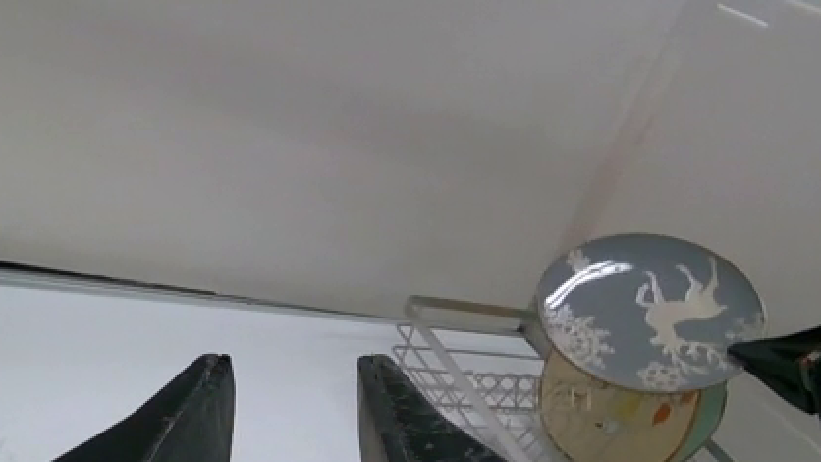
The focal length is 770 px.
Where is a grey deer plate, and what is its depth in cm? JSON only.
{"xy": [641, 309], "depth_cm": 74.4}
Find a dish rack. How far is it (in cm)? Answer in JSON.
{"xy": [493, 390], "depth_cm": 97.1}
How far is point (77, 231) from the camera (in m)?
0.811
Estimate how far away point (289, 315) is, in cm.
93.4
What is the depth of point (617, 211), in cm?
108.5
